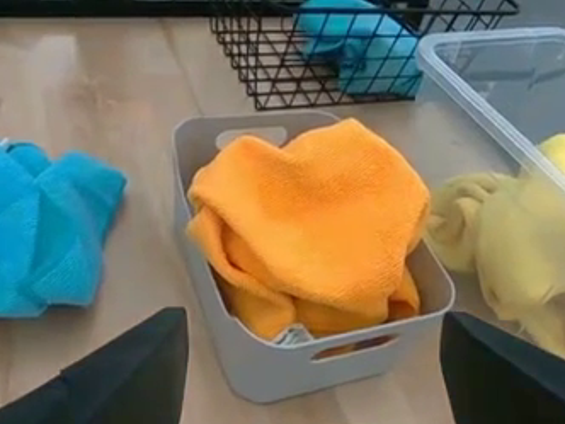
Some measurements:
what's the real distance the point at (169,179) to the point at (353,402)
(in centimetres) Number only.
23.4
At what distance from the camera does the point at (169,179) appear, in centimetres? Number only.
46.3
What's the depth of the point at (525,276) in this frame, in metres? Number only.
0.378
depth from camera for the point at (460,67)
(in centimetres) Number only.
43.6
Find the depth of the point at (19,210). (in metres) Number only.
0.336
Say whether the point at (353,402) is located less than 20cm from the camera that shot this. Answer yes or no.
no
